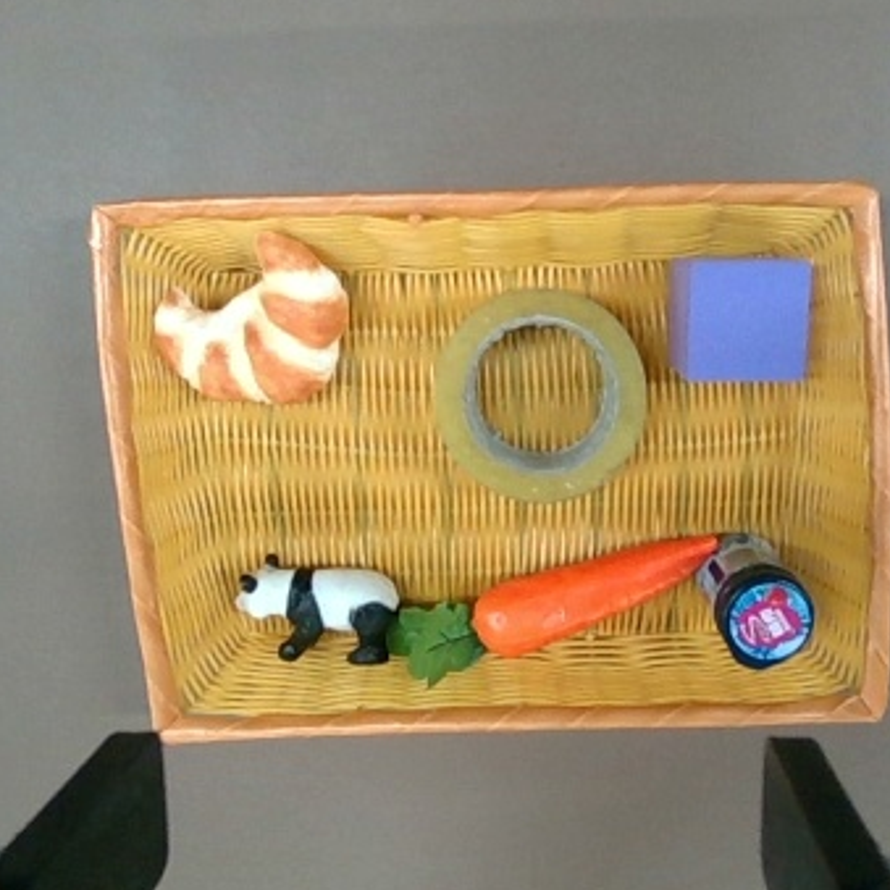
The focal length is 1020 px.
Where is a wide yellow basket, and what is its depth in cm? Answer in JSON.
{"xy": [342, 479], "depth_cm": 58.5}
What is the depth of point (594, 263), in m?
0.567
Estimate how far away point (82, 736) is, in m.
0.606
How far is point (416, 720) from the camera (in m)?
0.544
